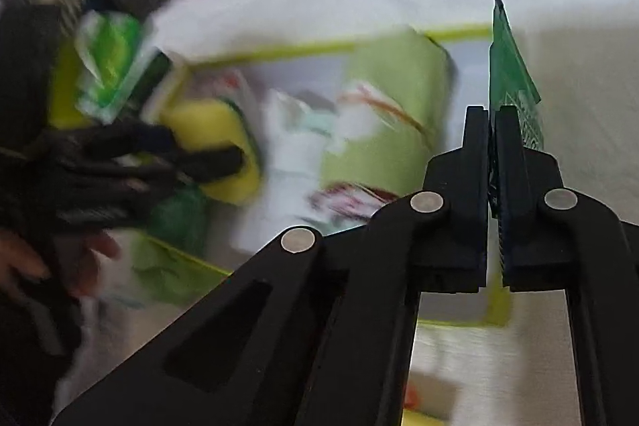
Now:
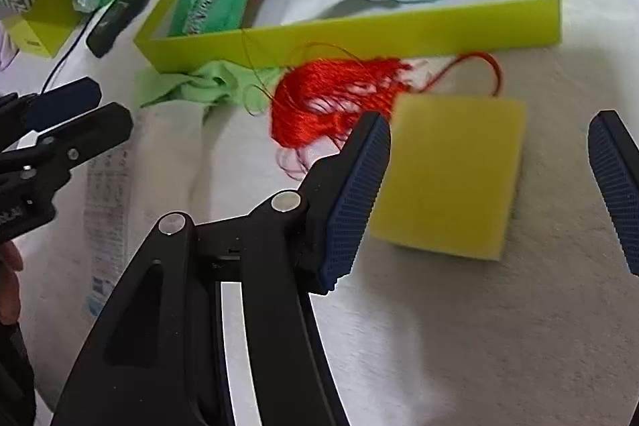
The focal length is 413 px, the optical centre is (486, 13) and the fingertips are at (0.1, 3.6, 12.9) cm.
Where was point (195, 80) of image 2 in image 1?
[174, 269]
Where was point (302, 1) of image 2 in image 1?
[247, 226]
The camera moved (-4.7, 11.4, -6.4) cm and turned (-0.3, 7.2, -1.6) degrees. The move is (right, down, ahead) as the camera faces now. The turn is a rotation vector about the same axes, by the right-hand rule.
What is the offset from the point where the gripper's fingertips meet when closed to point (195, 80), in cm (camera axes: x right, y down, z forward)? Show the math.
In image 1: (174, 269)
Lens distortion: too large to triangulate
Depth ≈ 20.4 cm
Right of the camera ≈ -17.8 cm
Down from the camera ≈ 4.0 cm
From the fingertips = (right, down, depth) − fingertips = (-17.8, 4.0, 20.4) − (0.1, 3.6, 12.9) = (-17.9, 0.4, 7.5) cm
Between the fingers? no
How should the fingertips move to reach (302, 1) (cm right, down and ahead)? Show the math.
In image 1: (247, 226)
Lens distortion: too large to triangulate
Depth ≈ 22.4 cm
Right of the camera ≈ -10.7 cm
Down from the camera ≈ -0.8 cm
From the fingertips = (right, down, depth) − fingertips = (-10.7, -0.8, 22.4) − (0.1, 3.6, 12.9) = (-10.8, -4.4, 9.5) cm
Between the fingers? no
